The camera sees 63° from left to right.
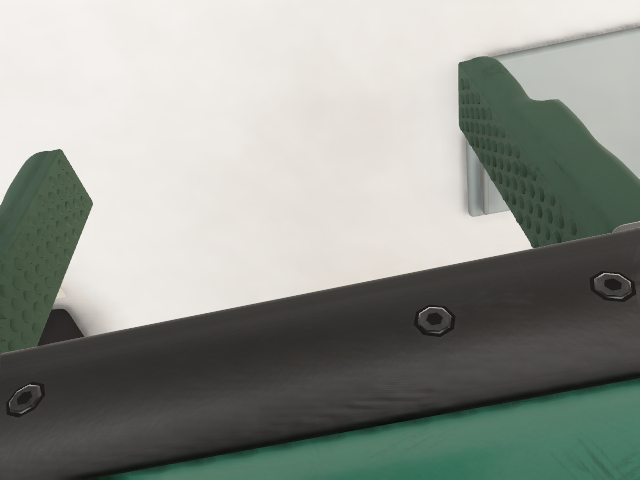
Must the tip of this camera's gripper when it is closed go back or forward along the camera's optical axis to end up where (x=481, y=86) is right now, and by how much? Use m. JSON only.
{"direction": "back", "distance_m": 0.022}

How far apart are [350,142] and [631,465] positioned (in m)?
0.333

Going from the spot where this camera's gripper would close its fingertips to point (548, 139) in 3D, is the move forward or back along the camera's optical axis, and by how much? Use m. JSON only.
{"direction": "back", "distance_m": 0.044}

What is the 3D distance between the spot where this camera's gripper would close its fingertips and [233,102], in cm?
21.2

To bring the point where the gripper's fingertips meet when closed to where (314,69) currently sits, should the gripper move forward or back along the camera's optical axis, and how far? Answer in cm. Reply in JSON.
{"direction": "forward", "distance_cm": 18.7}

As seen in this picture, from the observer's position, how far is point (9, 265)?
11.2cm

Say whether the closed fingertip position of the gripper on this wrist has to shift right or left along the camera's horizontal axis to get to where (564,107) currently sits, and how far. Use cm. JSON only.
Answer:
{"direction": "right", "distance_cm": 6.9}

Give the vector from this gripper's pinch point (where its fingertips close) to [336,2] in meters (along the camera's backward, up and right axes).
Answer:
(-0.164, 0.113, 0.026)

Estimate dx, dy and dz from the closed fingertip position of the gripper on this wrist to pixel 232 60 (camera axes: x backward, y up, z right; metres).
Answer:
(-0.182, 0.084, -0.040)

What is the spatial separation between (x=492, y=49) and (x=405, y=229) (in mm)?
144

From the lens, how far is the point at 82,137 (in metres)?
0.358

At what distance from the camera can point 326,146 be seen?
0.368 m

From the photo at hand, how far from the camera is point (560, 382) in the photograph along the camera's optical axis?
53 millimetres

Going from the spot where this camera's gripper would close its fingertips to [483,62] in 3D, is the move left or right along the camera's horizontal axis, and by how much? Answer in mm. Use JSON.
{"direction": "right", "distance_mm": 58}

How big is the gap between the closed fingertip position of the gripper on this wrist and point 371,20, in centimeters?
20.6

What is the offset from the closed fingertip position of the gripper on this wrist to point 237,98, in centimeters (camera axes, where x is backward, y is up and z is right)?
(-19.7, 6.4, -3.9)

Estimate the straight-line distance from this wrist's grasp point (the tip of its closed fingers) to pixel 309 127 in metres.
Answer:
0.216

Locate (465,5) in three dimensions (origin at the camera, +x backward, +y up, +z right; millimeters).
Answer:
(-316, 142, 88)

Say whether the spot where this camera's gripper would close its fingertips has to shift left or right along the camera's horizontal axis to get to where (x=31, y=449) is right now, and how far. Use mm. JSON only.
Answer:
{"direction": "left", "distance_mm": 16}

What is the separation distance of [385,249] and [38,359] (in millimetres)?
365
